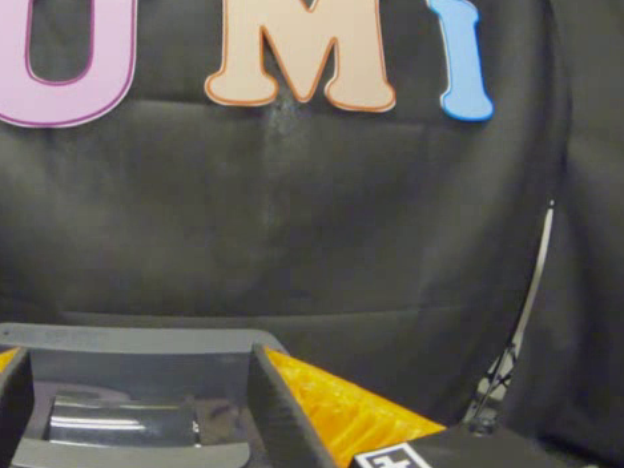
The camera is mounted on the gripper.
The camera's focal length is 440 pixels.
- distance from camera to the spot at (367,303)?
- It's about 31.5in away.
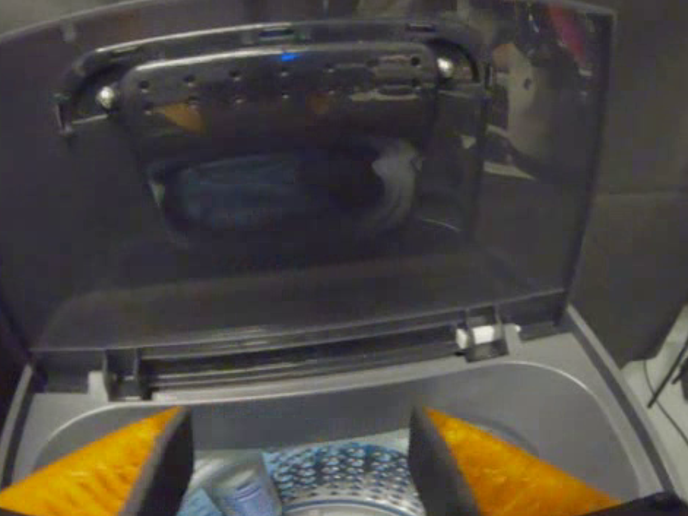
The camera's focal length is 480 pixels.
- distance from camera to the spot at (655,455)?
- It's about 8.4in away.
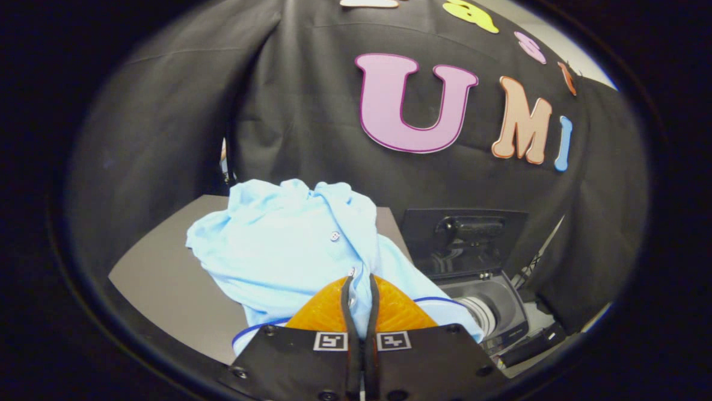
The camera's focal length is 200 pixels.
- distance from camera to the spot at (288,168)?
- It's about 21.4in away.
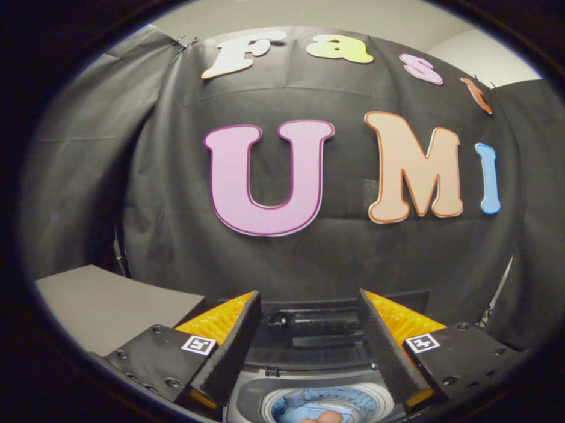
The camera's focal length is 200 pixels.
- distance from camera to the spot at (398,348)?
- It's about 2.1in away.
